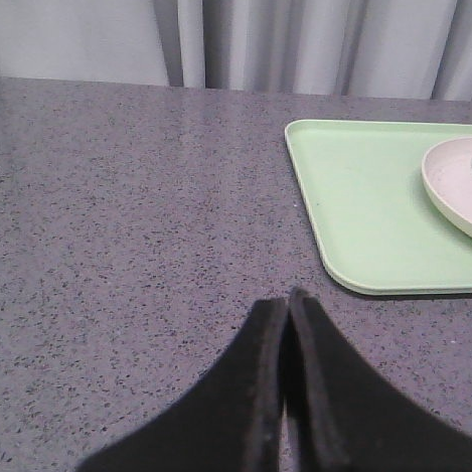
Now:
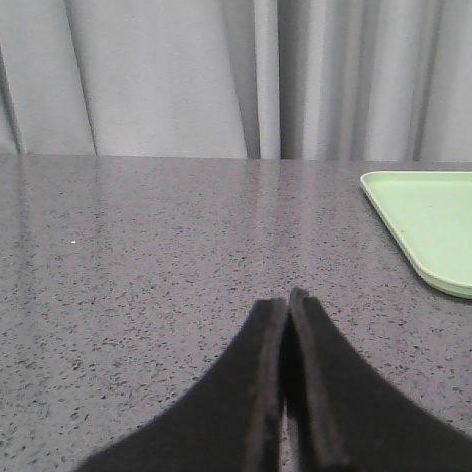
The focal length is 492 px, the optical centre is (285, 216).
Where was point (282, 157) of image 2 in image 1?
[207, 85]
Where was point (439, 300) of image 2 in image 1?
[340, 295]
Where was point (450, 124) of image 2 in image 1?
[381, 57]
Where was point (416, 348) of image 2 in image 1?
hidden
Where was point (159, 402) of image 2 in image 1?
[72, 433]
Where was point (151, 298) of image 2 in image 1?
[63, 299]
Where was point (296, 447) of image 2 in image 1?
on the gripper
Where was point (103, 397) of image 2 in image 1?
[18, 430]
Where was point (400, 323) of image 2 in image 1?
hidden
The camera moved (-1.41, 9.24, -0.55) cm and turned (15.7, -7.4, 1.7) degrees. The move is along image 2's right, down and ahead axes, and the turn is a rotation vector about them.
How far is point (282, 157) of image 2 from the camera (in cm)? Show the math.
Match in image 1: (207, 85)
Lens distortion: small
With the camera's turn undone = (207, 85) rotated by (-15.7, 7.4, -1.7) degrees = (271, 225)
Parallax in y = 225 - 157 = 68 px
Pixels from centre = 225 - 216 = 9 px
Depth = (focal length * move down - pixels from centre * move ahead) / parallax = (492 * 9.24 - 9 * (-0.55)) / 68 = (4546.08 - (-4.95)) / 68 = 4551.03 / 68 = 66.9 cm
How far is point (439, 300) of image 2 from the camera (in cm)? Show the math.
Match in image 1: (340, 295)
Lens distortion: small
With the camera's turn undone = (340, 295) rotated by (-15.7, 7.4, -1.7) degrees = (419, 445)
Parallax in y = 445 - 300 = 145 px
Pixels from centre = 445 - 216 = 229 px
Depth = (focal length * move down - pixels from centre * move ahead) / parallax = (492 * 9.24 - 229 * (-0.55)) / 145 = (4546.08 - (-125.95)) / 145 = 4672.03 / 145 = 32.2 cm
